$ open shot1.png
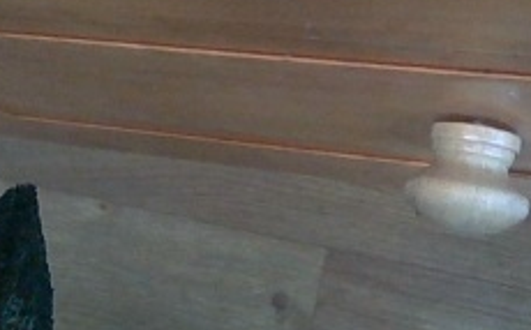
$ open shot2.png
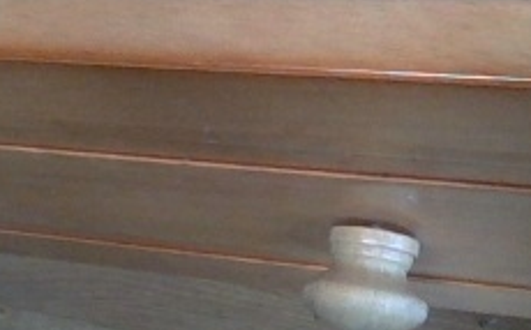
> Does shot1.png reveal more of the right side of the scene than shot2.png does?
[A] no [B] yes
[A] no
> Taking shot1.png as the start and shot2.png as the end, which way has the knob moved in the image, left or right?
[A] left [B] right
[A] left
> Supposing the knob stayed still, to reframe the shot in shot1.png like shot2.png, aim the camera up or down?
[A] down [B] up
[B] up
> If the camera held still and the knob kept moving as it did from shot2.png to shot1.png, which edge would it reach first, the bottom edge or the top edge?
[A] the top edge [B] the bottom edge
[A] the top edge
